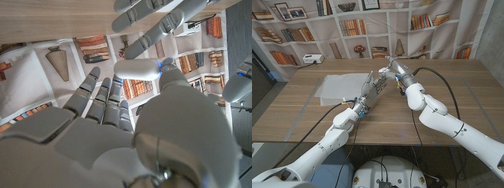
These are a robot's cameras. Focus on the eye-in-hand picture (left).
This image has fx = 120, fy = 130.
I'd like the distance from the camera to the spot at pixel (196, 62). Give it in cm. 78.6
Give me the range from the camera to the spot at pixel (111, 38). Give it in cm. 56.5
what's the real distance the spot at pixel (69, 60) to the case at (137, 69)
Give it in cm. 45.6
I need the actual distance from the spot at pixel (66, 82) to the spot at pixel (117, 111), not the on-screen one. Give it in cm. 45.8
Estimate the true distance between the spot at pixel (177, 53) and the spot at pixel (111, 38). Give it in cm. 41.3
how far between the spot at pixel (196, 62) and the spot at pixel (113, 33)
Give it in cm. 57.4
